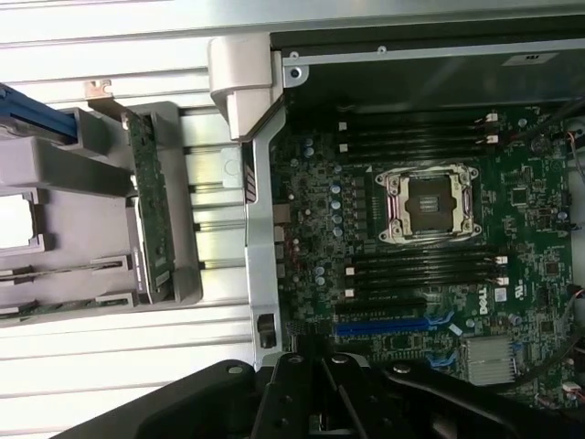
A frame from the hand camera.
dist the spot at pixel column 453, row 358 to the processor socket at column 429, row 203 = 0.153 meters.
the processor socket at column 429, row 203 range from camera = 0.350 meters.
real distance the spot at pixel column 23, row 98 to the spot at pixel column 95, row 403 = 0.302 meters.
